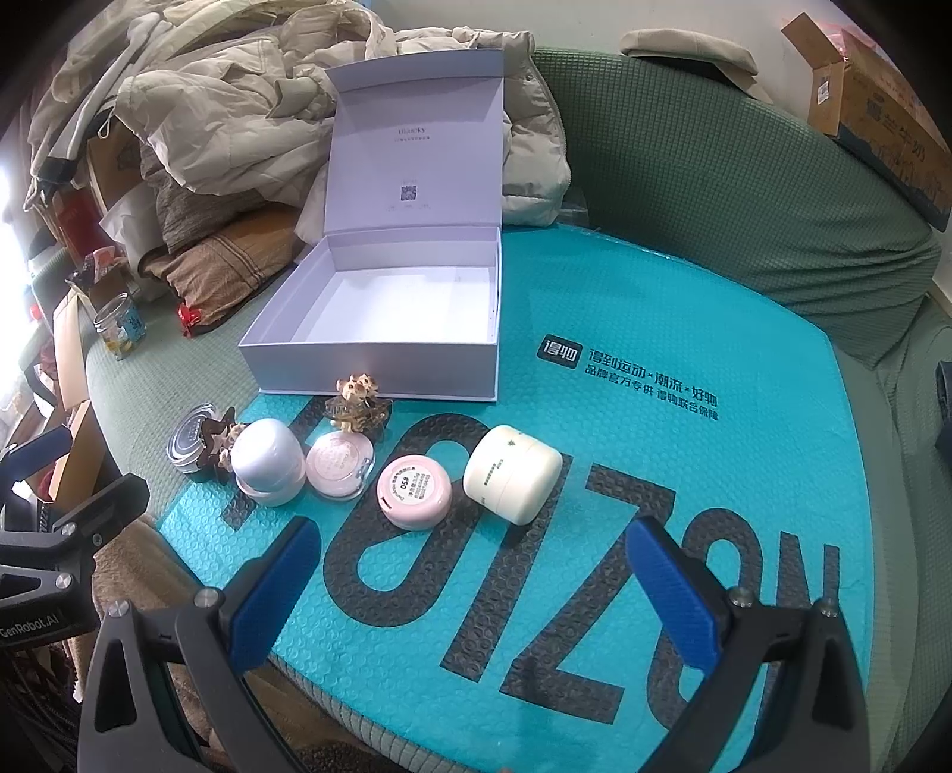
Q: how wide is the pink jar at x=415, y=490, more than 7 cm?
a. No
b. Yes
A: a
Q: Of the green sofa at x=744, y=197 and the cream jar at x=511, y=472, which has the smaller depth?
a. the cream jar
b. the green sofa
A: a
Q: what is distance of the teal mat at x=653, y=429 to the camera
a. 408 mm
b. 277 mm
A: b
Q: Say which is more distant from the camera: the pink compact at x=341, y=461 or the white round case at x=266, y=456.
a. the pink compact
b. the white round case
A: a
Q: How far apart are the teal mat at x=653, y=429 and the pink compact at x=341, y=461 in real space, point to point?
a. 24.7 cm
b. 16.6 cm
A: a
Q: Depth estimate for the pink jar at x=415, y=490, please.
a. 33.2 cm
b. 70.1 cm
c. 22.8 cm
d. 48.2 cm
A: c
